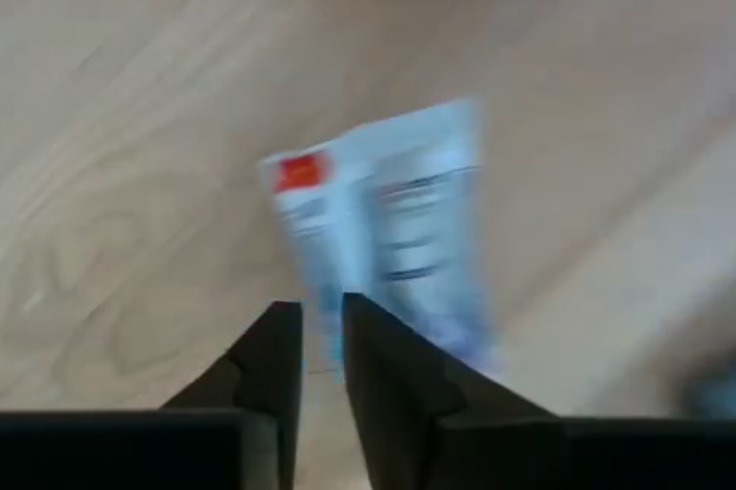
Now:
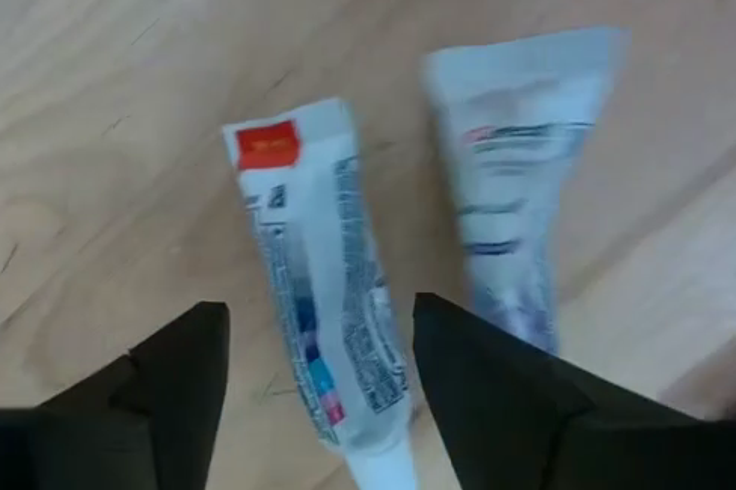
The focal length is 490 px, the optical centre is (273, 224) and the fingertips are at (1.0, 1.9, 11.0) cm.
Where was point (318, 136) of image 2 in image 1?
[343, 161]
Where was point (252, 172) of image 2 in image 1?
[290, 191]
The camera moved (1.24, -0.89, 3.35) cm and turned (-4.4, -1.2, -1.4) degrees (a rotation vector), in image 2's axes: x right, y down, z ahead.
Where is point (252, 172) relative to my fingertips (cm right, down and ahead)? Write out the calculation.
Same point in image 1: (290, 191)
Lens distortion: small
Without the rotation = (290, 191) rotated by (4.4, 1.2, 1.4) degrees = (302, 153)
Shift in x = 302 - 252 = 50 px
Pixels from centre = 302 - 273 = 29 px
Depth = (focal length * move right - pixels from centre * move ahead) / shift = (490 * 1.24 - 29 * 3.35) / 50 = (607.6 - 97.15) / 50 = 510.45 / 50 = 10.2 cm
Right of the camera = (x - centre x) * depth / focal length = (252 - 273) * 10.2 / 490 = -0.4 cm
Down from the camera = (y - centre y) * depth / focal length = (172 - 224) * 10.2 / 490 = -1.1 cm
From the fingertips = (right, down, depth) - fingertips = (-0.4, -1.1, 10.2) - (1.0, 1.9, 11.0) = (-1.4, -3.0, -0.8) cm
Between the fingers? no
